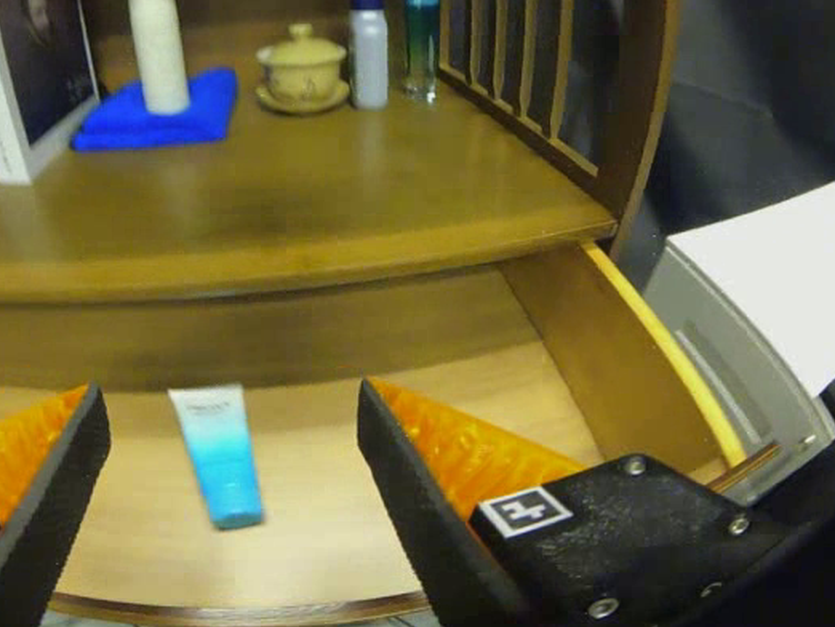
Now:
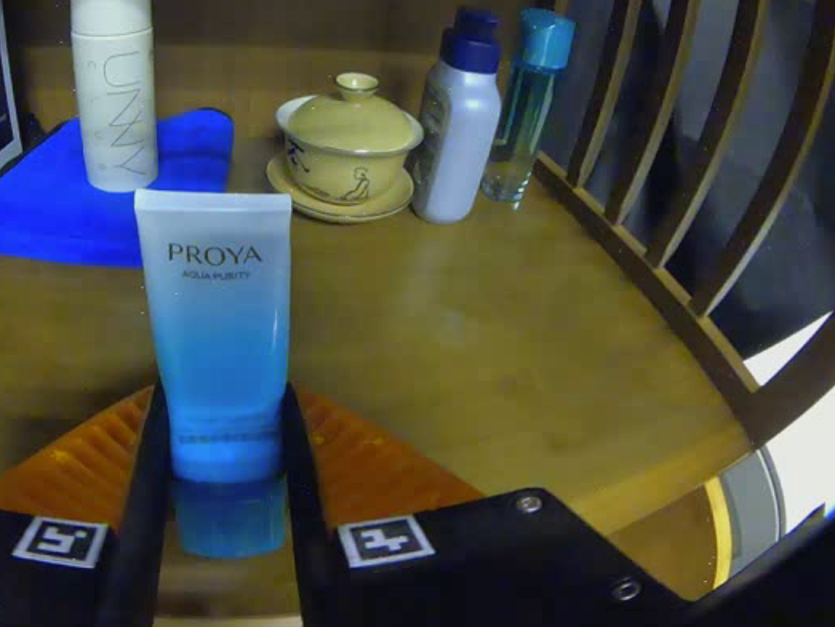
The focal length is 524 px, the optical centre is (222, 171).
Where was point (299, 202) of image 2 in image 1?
[277, 105]
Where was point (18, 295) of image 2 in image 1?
[116, 163]
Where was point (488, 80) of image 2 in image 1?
[379, 14]
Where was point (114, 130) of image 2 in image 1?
[161, 77]
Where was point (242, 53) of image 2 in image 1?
[236, 29]
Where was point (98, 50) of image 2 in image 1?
[147, 29]
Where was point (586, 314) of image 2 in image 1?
[469, 144]
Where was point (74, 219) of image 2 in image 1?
[145, 124]
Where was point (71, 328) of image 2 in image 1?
[150, 171]
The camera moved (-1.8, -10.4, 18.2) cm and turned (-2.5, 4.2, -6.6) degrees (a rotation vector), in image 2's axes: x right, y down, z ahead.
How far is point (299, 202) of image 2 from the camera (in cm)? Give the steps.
Same point in image 1: (277, 105)
Lens distortion: too large to triangulate
Estimated depth ≈ 28.2 cm
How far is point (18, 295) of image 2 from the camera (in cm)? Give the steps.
Same point in image 1: (116, 163)
Lens distortion: too large to triangulate
Estimated depth ≈ 22.9 cm
